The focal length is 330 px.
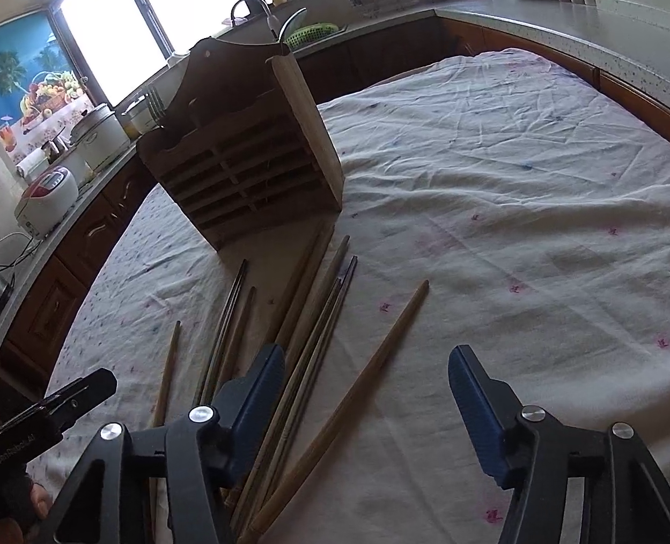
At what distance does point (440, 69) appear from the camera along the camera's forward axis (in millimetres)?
411

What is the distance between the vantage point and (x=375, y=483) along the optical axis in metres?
0.123

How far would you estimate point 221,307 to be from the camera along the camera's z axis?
9.80 inches

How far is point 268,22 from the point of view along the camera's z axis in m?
1.357

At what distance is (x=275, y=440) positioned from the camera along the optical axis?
15.7 cm

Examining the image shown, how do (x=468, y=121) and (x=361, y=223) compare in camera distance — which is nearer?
(x=361, y=223)

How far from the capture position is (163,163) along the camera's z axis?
23.7 cm

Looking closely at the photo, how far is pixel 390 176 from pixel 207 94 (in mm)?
179

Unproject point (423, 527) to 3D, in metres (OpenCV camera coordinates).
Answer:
(0.033, 0.105, 0.101)

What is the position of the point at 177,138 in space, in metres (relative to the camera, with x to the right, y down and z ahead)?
(-0.143, -0.118, 0.254)

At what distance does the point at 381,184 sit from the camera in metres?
0.267

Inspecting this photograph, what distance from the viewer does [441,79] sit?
38.4cm

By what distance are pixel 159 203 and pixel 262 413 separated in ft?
1.764

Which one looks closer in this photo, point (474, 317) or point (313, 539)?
point (313, 539)

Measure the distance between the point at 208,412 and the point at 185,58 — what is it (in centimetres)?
212.5

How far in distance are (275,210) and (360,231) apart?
3.16 inches

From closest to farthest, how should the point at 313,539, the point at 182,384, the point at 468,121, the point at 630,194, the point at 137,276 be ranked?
the point at 313,539 → the point at 630,194 → the point at 182,384 → the point at 468,121 → the point at 137,276

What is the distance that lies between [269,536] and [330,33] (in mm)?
1526

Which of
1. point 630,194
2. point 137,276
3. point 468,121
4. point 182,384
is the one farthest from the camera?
point 137,276

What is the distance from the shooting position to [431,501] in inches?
4.25

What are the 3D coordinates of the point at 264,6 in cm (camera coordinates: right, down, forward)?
(-41.4, -139.0, 129.4)

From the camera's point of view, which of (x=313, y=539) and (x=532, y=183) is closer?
(x=313, y=539)

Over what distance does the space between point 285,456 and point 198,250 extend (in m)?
0.243
